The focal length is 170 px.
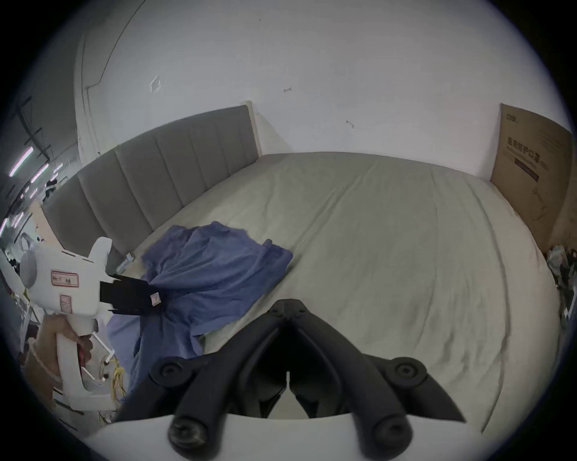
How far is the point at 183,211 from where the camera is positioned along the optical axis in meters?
0.590

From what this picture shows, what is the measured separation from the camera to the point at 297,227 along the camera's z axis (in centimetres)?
39.3

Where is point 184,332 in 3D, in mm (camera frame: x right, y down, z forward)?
(-174, 170, 218)

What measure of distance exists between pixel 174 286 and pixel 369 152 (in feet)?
3.275

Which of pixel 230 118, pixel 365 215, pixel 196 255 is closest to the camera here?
pixel 196 255

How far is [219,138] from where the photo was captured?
0.715 meters

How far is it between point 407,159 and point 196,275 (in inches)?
39.23

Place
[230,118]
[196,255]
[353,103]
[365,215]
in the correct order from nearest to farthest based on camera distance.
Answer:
[196,255]
[365,215]
[353,103]
[230,118]

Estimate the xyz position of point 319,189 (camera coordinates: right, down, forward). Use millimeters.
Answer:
(100, -133, 526)

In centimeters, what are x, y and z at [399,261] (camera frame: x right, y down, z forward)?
(20.5, 5.7, 26.8)

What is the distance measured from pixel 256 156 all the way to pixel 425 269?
3.408 feet

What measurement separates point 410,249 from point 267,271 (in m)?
0.283

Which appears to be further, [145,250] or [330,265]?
[145,250]

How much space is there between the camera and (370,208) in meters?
0.406

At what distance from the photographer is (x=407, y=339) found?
16.5 cm

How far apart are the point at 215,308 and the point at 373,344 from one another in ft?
0.824

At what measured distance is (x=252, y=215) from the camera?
463 millimetres

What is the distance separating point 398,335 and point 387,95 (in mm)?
945

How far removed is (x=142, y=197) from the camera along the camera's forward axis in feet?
1.474

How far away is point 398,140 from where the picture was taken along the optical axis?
2.233 ft

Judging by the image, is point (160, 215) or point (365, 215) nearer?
point (365, 215)

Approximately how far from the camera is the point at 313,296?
253 mm

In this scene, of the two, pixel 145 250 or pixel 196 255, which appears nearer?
pixel 196 255
